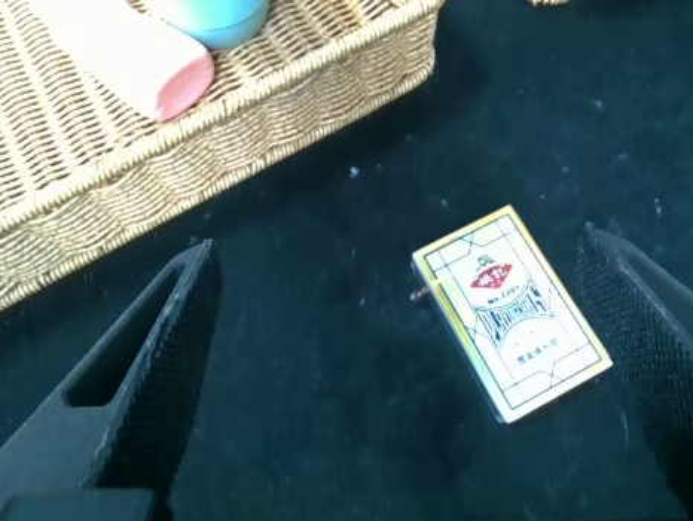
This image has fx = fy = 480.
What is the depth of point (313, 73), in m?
0.237
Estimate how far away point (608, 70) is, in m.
0.305
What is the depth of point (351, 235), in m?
0.278
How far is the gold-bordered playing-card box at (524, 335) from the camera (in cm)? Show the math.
Real span ≈ 9.6 cm
Edge pixels: (464, 228), (558, 395)
Span in pixels = sqrt((558 - 464)^2 + (395 - 228)^2) = 192 px
Depth = focal length * real span / span in pixels = 480 * 9.6 / 192 = 24.0 cm
